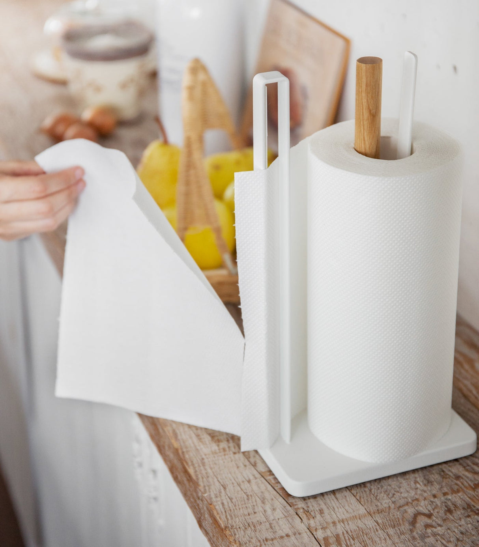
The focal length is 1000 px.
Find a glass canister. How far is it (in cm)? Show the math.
Location: (109, 66)
Opposite edges: (98, 24), (122, 119)
Size in pixels = sqrt((122 - 98)**2 + (119 - 24)**2) = 98 px
Real size ~ 13.1 cm
Distance from the camera = focal length * real size / size in pixels = 1000 * 13.1 / 98 = 133.7 cm
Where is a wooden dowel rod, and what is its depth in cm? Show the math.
Location: (368, 106)
Opposite edges: (367, 155), (369, 56)
Size in pixels = sqrt((369 - 367)**2 + (155 - 56)**2) = 99 px
Real size ~ 6.4 cm
Distance from the camera = focal length * real size / size in pixels = 1000 * 6.4 / 99 = 64.6 cm
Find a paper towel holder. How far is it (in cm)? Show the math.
Location: (283, 213)
Opposite edges: (272, 70), (288, 442)
Size in pixels = sqrt((288 - 272)**2 + (442 - 70)**2) = 372 px
Real size ~ 24.3 cm
Distance from the camera = focal length * real size / size in pixels = 1000 * 24.3 / 372 = 65.3 cm
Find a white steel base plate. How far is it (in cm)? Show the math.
Location: (347, 471)
Opposite edges: (270, 467), (476, 445)
Size in pixels = sqrt((476 - 270)**2 + (467 - 445)**2) = 207 px
Real size ~ 14.8 cm
Distance from the camera = focal length * real size / size in pixels = 1000 * 14.8 / 207 = 71.5 cm
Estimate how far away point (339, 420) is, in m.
0.714
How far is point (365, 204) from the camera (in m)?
0.632
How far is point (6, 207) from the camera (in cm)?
80.3
